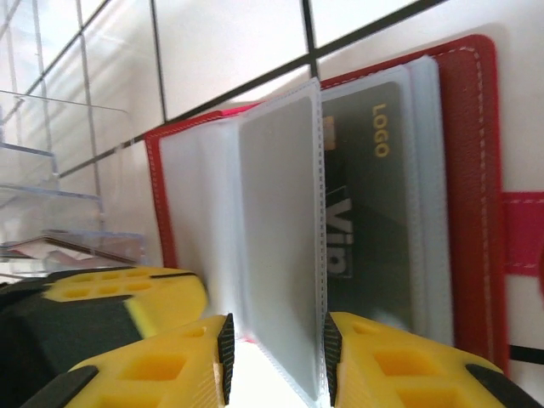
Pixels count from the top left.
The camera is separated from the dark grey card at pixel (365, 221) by 10.5 cm.
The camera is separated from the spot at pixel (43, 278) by 15.9 cm.
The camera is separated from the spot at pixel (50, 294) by 13.5 cm.
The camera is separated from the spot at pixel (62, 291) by 14.0 cm.
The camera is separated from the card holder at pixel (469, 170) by 9.0 cm.
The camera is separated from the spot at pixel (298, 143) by 10.7 cm.
